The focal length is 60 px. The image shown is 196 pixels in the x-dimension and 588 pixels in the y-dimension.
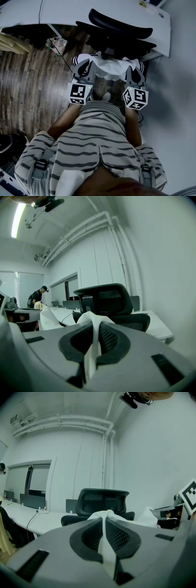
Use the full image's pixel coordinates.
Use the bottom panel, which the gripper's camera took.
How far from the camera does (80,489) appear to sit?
1093 millimetres

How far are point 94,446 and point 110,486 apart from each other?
1.021 metres

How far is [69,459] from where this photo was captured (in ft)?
3.520

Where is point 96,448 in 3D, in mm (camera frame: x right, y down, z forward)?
(-59, -987, 1203)

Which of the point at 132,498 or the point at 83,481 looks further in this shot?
the point at 83,481

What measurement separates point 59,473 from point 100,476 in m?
0.814

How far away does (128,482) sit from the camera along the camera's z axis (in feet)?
3.324

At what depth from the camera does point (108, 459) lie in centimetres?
126.2

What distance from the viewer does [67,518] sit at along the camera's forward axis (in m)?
0.280

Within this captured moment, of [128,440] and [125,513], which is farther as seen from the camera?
[128,440]

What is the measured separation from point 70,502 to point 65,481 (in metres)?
0.410

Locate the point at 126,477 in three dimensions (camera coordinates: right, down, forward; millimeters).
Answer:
(580, -254, 1062)

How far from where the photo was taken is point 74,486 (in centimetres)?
107.3

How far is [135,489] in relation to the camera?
84.5 centimetres

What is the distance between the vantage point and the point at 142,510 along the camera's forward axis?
0.674 m

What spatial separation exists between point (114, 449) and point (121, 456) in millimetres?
323

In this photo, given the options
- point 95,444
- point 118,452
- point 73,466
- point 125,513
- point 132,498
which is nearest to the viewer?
point 125,513
